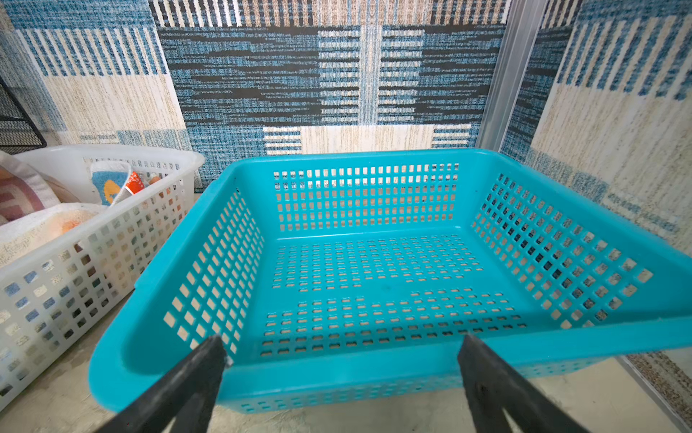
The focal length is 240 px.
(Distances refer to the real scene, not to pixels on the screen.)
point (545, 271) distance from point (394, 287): 14.5 cm
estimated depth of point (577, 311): 20.9 cm
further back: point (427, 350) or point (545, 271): point (545, 271)
